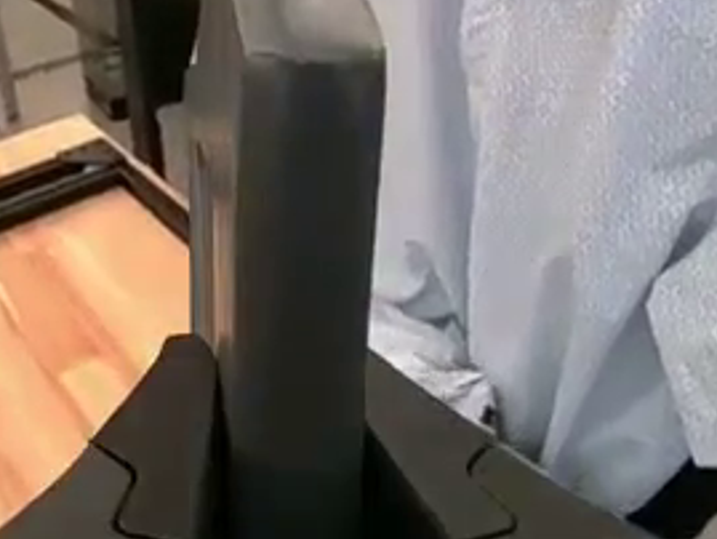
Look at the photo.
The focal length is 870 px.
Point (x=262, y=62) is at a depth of 3 in.
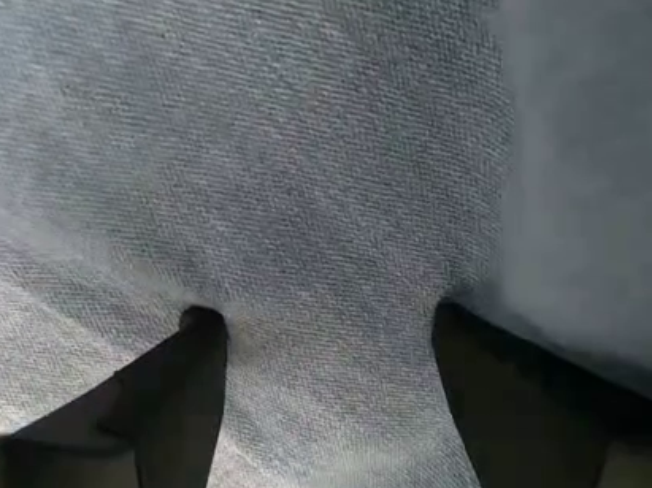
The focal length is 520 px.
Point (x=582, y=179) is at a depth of 4 in.
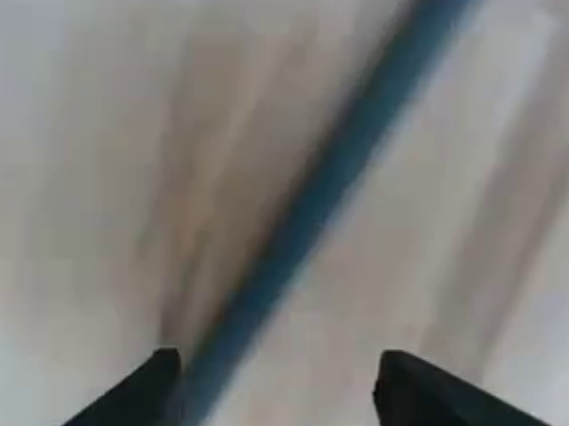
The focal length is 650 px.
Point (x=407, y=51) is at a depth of 5 in.
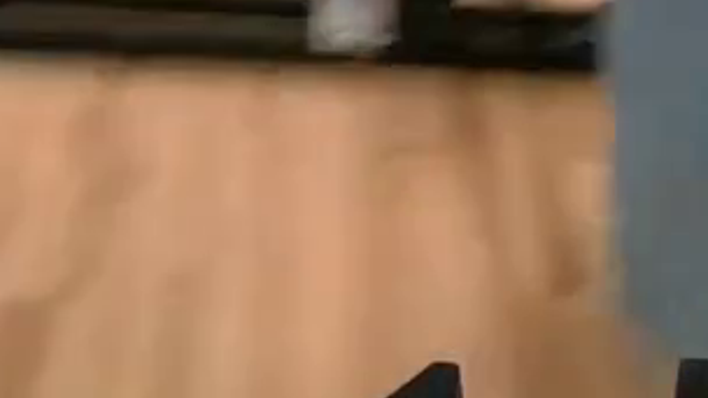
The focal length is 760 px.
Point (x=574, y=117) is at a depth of 23 in.
